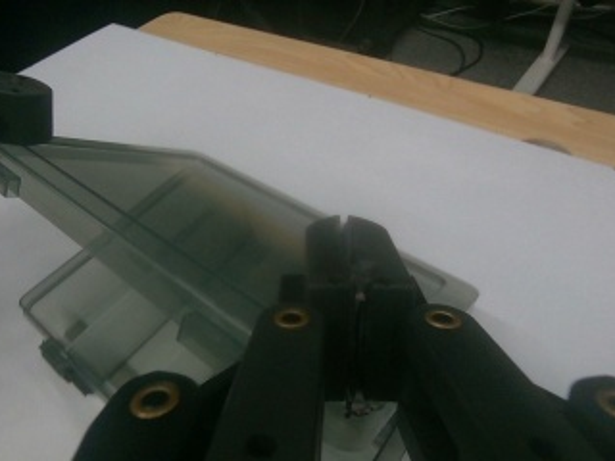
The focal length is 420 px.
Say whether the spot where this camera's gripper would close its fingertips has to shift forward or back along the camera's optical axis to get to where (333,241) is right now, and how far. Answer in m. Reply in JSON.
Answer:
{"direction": "back", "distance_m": 0.017}

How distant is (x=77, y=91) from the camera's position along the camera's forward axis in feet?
1.48

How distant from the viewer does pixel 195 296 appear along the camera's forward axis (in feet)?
0.35

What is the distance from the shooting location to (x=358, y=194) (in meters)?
0.31

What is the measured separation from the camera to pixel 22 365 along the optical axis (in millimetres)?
244

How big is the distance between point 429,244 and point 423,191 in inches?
1.94

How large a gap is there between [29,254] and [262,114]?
0.22 m

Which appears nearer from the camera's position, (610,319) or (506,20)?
(610,319)

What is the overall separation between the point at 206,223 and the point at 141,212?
0.03m

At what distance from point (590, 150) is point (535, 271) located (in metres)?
0.16

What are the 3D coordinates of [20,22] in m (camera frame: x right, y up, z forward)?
(-0.436, 0.316, 0.621)

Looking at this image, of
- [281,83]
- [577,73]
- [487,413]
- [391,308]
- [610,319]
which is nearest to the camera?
[487,413]

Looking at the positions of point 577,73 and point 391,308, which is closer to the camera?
point 391,308

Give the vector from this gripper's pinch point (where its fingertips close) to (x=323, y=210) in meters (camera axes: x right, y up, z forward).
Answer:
(0.004, 0.021, 0.187)

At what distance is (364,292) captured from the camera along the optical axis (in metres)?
0.08

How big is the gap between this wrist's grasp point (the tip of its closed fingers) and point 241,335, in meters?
0.03

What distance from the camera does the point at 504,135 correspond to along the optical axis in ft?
1.20

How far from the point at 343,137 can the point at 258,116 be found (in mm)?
86

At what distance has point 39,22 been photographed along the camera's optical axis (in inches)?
25.04

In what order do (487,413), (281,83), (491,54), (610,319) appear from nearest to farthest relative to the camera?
(487,413) < (610,319) < (281,83) < (491,54)

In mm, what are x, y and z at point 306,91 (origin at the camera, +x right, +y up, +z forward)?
(-1, 134, 402)

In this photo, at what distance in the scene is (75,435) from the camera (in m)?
0.21

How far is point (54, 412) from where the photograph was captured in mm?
224

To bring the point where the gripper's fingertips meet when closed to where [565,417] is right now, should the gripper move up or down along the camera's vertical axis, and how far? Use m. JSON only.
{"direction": "down", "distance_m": 0.020}

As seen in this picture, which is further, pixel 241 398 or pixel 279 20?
pixel 279 20

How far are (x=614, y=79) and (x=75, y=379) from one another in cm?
176.6

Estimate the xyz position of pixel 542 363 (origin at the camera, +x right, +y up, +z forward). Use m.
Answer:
(0.121, -0.069, 0.217)
